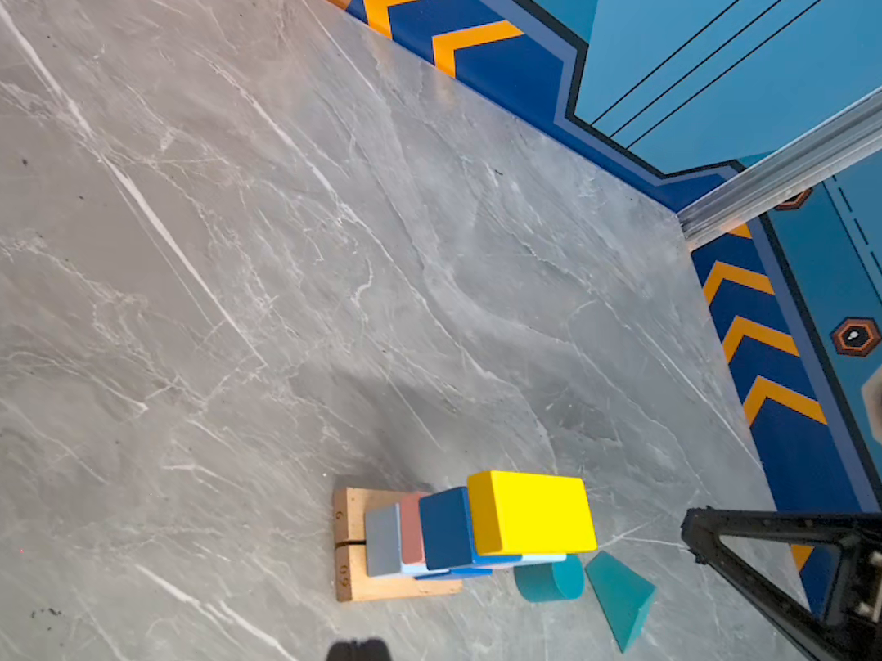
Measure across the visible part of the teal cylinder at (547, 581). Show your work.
Physical size ≈ 4.1 cm
Opposite edges: (518, 588), (584, 574)
Apparent size = sqrt((584 - 518)^2 + (588 - 574)^2) = 67 px
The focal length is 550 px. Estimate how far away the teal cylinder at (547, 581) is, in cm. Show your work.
Depth = focal length * physical size / apparent size = 550 * 4.1 / 67 = 33.7 cm
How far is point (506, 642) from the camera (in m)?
0.33
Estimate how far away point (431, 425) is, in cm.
35.9
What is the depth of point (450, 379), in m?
0.38
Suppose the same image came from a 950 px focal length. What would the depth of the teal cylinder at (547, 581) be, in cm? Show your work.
Depth = focal length * physical size / apparent size = 950 * 4.1 / 67 = 58.1 cm
